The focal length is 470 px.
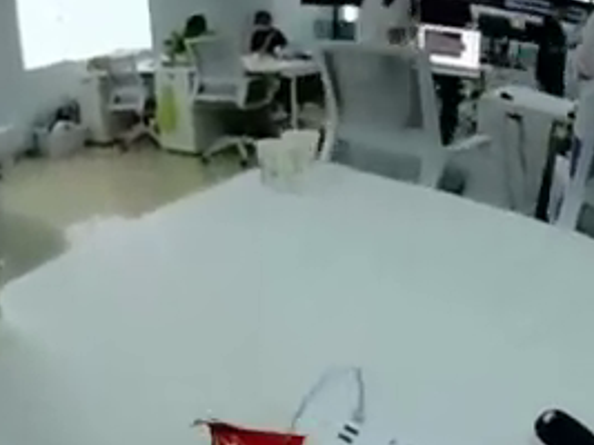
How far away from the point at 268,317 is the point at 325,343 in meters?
0.073

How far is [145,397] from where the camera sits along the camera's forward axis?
1.236 feet

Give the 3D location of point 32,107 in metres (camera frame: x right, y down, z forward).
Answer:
(-2.611, -1.282, 4.178)

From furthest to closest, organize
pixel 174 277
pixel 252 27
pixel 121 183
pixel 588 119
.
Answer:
1. pixel 252 27
2. pixel 121 183
3. pixel 588 119
4. pixel 174 277

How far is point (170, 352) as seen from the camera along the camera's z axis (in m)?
0.435

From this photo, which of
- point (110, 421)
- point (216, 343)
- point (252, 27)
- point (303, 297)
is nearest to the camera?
point (110, 421)

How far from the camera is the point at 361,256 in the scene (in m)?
0.618

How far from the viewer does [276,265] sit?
23.37 inches

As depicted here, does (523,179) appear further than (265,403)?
Yes

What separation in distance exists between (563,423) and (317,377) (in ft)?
0.752

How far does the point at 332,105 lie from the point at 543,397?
1.507 meters

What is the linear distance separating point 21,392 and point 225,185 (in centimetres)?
56.3

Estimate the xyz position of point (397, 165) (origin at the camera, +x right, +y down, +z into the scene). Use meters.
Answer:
(0.363, -0.212, 1.684)

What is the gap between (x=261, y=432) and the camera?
0.135m

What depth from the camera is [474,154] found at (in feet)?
5.475

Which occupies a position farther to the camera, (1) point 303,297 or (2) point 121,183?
(2) point 121,183

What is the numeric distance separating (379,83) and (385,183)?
794 mm

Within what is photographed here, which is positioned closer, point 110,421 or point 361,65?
point 110,421

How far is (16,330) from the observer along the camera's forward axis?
0.458 meters

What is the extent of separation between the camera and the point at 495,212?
0.786 meters

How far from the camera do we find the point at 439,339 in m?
0.459

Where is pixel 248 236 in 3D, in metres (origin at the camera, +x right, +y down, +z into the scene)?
(-0.070, 0.021, 0.673)

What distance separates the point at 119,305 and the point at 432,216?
19.80 inches
